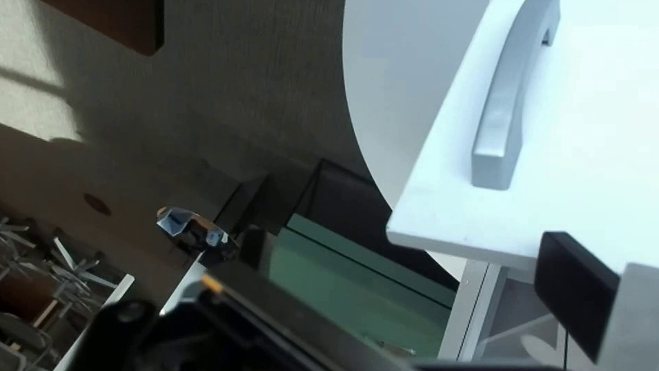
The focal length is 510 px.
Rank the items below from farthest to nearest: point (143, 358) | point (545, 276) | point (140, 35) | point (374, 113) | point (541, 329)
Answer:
point (374, 113), point (140, 35), point (541, 329), point (545, 276), point (143, 358)

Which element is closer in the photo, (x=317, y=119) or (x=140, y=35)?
(x=140, y=35)

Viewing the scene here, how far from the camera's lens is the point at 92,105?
2.49 meters

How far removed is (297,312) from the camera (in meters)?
0.10

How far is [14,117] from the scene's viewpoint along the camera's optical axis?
2.97 m

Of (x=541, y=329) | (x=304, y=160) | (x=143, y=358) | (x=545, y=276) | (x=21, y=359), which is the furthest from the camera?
(x=21, y=359)

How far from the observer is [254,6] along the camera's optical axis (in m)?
1.61

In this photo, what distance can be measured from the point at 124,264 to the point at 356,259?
3.00 metres

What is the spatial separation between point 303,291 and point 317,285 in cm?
10.3

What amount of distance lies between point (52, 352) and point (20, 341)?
0.917ft

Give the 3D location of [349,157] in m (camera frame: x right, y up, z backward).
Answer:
(0.077, 0.111, -1.987)

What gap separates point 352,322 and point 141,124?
1.39m

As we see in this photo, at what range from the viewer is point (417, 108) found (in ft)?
2.03

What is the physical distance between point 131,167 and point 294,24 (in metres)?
1.65

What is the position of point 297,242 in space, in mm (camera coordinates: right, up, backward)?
(-115, -206, -1817)

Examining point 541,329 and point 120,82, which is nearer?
point 541,329

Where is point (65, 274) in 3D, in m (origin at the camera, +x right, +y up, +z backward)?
(-2.392, -0.807, -4.505)

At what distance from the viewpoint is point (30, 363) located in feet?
12.99

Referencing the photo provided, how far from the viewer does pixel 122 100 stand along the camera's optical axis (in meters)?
2.34

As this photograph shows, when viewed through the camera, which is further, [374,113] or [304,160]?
[304,160]

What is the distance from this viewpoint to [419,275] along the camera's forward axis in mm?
1860

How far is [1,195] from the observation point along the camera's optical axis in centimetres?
418.7

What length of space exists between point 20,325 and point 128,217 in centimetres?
173.1
